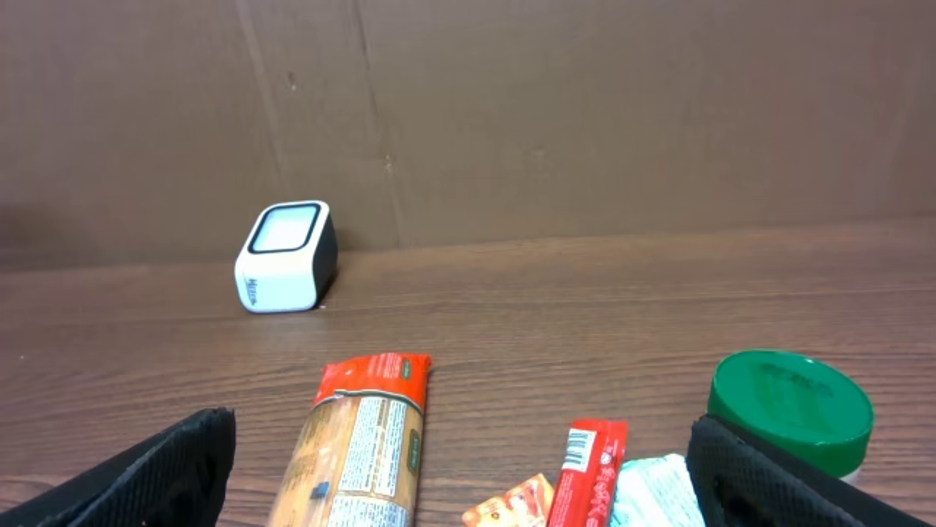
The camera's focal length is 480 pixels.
If I'm looking into the lens and want the white barcode scanner moved next to the green-lidded jar, do I move it to my right or left?
A: left B: right

A

If this photo were rotated 180 degrees, would the white barcode scanner end up left of centre?
A: yes B: no

B

Which of the green-lidded jar or the white barcode scanner could the wrist camera touch with a longer straight move?
A: the green-lidded jar B: the white barcode scanner

B

Sorting by position in the frame with the highest in the image listed first, which of the long orange-ended pasta packet at (353, 470) or the white barcode scanner comes first?
A: the white barcode scanner B: the long orange-ended pasta packet

A

Dragging both straight at the camera, does the white barcode scanner reach it after the green-lidded jar?
A: yes B: no

A

If I want a cropped picture showing the green-lidded jar without the long orange-ended pasta packet at (353, 470), should I cut from the left or right side?
A: right B: left

B

